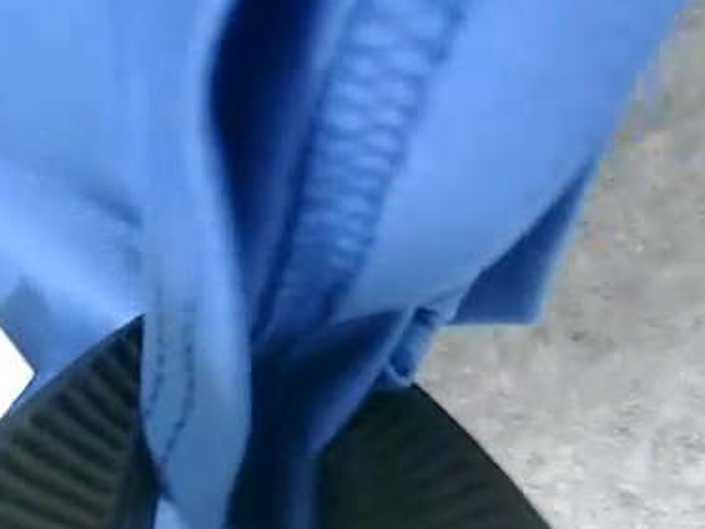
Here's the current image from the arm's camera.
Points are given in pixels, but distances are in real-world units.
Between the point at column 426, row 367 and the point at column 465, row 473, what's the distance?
roughly 5.0 inches
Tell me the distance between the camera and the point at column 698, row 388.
Maybe 8.8 inches.
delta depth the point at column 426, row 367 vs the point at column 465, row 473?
About 4.9 inches.
